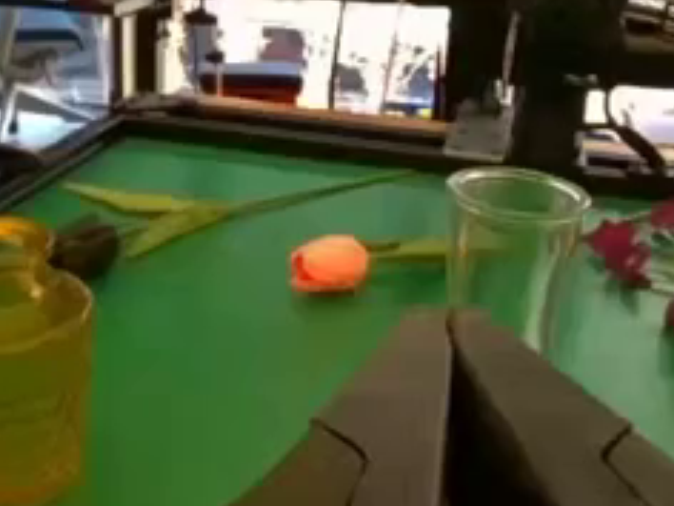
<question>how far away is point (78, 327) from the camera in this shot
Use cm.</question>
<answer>35.0 centimeters</answer>
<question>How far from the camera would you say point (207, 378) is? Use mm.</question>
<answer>464 millimeters</answer>
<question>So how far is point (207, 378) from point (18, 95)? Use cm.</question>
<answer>312.9 centimeters</answer>
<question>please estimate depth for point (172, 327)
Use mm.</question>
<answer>510 millimeters</answer>
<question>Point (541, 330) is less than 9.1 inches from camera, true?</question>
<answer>nope</answer>
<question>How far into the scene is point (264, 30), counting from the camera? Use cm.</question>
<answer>313.2 centimeters</answer>
